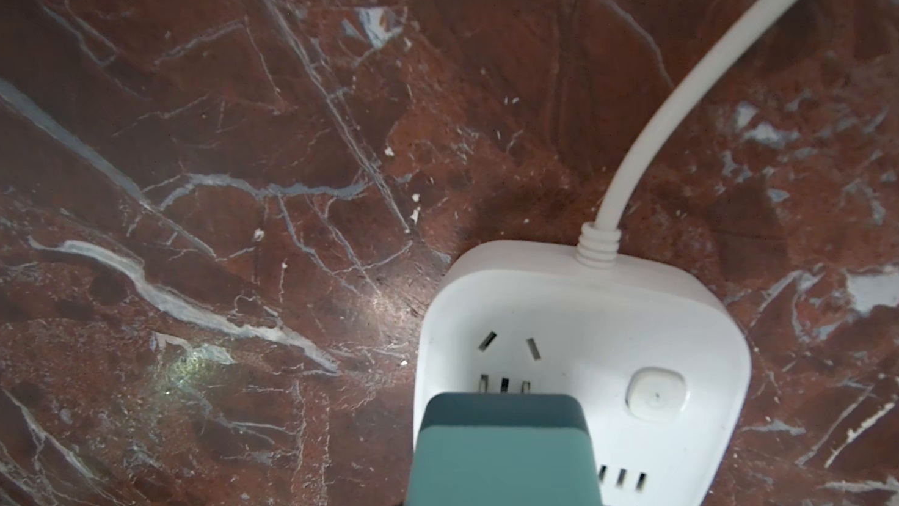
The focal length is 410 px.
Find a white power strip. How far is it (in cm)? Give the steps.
Location: (656, 327)
Edges: (431, 304), (729, 439)
Span in the image = √((729 - 431)² + (439 - 304)²) = 327 px
Real span ≈ 9.8 cm
Depth = focal length × real span / span in the image = 410 × 9.8 / 327 = 12.3 cm
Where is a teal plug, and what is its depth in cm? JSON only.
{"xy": [501, 480], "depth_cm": 8.4}
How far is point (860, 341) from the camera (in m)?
0.140
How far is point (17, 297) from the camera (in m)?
0.173
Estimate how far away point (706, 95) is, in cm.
11.7
